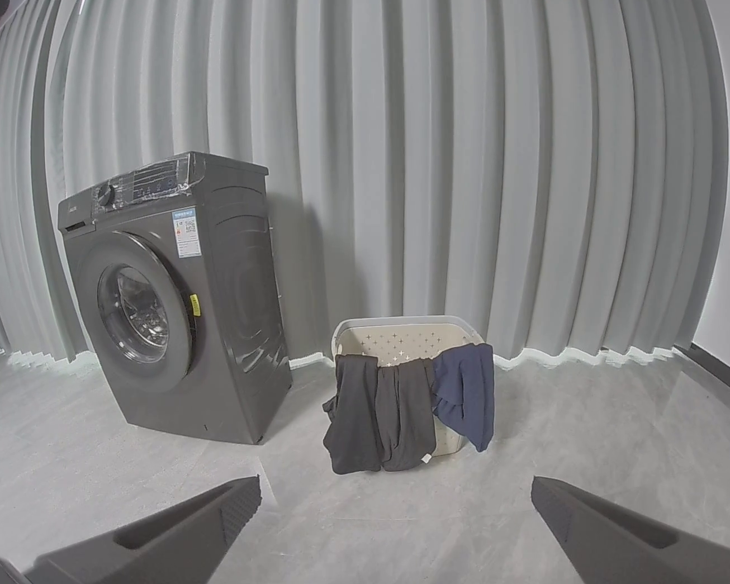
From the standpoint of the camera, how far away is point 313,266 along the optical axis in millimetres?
1184

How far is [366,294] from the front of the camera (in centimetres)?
122.5

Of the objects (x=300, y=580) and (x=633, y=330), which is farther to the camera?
(x=633, y=330)

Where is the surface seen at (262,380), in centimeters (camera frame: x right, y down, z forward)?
(-33.3, 27.7, 89.2)

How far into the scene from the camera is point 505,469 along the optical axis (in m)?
0.66

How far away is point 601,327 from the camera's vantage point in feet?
3.59

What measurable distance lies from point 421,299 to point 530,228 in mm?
520

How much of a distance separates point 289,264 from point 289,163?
0.40 metres

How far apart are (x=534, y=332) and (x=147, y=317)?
152.0cm

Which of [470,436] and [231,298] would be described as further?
[231,298]

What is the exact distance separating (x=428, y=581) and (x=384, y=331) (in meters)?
0.66

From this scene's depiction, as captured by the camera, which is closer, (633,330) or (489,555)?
(489,555)

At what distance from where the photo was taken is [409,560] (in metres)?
0.45

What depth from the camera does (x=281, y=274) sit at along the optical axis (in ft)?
3.77

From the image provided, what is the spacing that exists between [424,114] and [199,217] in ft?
2.72

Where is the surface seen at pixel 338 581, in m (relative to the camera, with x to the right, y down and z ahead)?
(-0.068, 0.575, 0.414)

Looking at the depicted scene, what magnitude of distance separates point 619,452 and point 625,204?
97.9cm

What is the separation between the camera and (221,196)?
2.292 ft

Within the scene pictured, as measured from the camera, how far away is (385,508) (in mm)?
587

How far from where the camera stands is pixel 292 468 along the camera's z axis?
28.57 inches

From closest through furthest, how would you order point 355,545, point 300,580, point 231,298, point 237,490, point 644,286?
point 237,490 → point 300,580 → point 355,545 → point 231,298 → point 644,286

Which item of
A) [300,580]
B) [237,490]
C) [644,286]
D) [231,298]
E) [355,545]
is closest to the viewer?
[237,490]

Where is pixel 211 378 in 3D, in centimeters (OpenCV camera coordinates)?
(-42.7, 22.5, 73.3)
